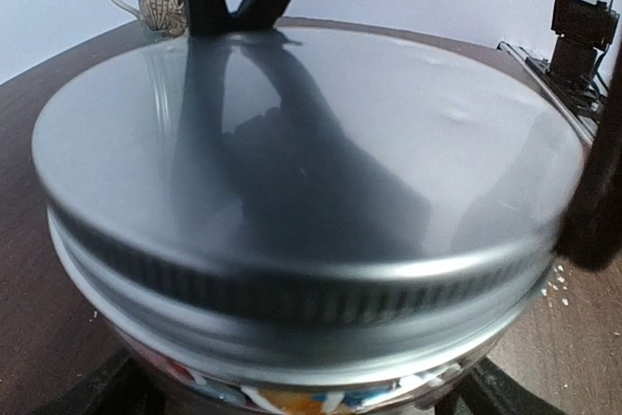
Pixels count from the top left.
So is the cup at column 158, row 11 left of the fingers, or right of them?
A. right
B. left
B
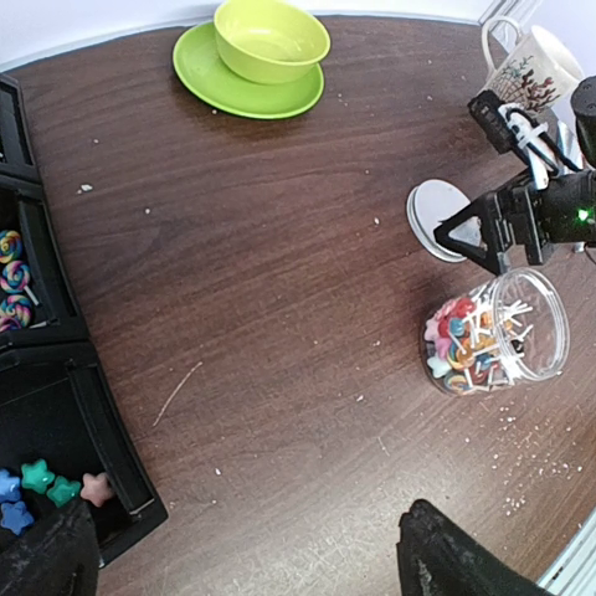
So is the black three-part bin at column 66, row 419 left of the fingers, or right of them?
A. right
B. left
B
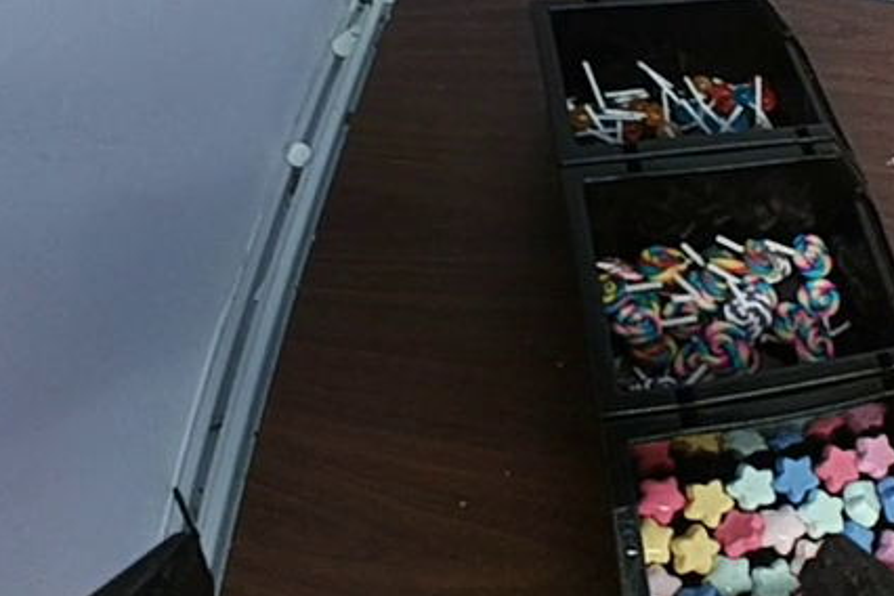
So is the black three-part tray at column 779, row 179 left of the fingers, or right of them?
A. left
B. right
B
